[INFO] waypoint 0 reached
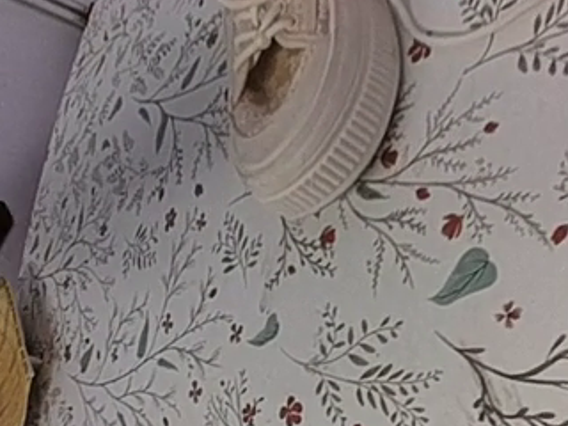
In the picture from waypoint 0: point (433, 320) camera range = 25.2 cm
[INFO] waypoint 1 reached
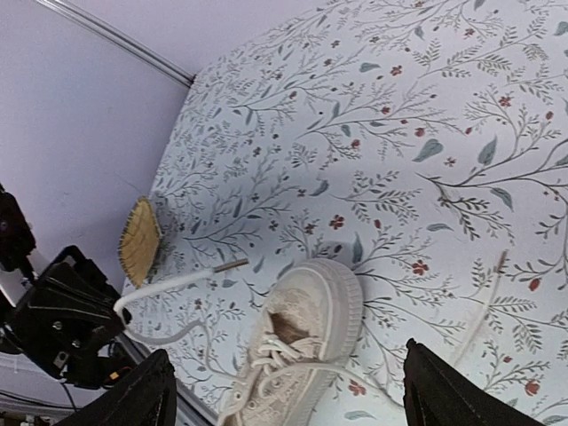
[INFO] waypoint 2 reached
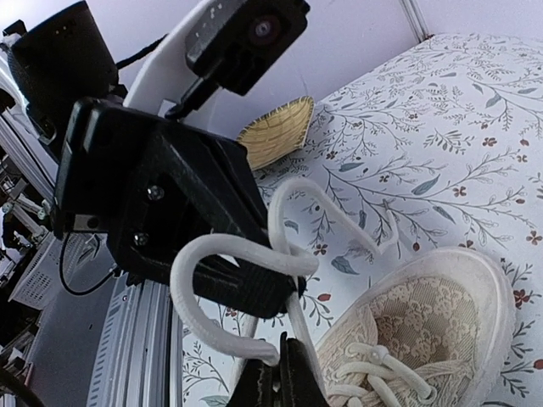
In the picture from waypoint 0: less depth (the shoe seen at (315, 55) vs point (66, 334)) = The shoe seen at (315, 55)
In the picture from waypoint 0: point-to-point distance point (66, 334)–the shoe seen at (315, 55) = 40.9 cm
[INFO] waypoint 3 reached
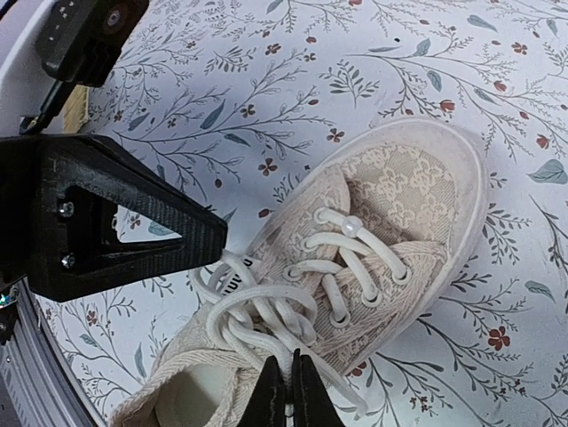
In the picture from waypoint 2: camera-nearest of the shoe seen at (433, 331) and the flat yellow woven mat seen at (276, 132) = The shoe
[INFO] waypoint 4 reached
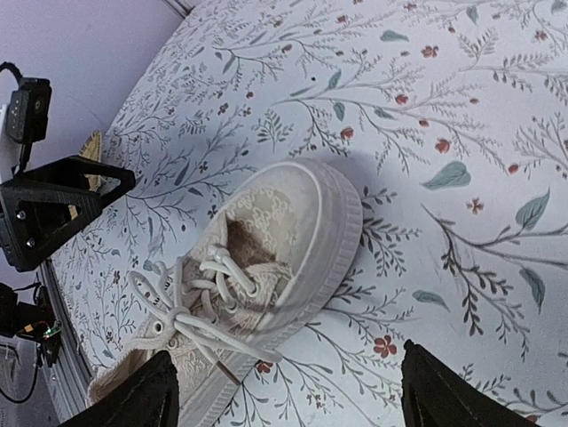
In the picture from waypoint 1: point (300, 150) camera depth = 39.3 cm
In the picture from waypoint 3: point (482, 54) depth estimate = 19.3 cm
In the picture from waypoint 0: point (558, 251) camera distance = 21.5 cm
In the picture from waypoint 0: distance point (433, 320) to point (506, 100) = 10.2 cm
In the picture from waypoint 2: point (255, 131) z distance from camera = 56.9 cm
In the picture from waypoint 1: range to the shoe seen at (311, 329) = 24.4 cm
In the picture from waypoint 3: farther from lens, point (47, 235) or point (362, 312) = Point (362, 312)
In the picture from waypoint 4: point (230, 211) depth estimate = 20.0 cm
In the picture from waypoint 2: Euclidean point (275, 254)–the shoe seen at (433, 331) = 10.4 cm
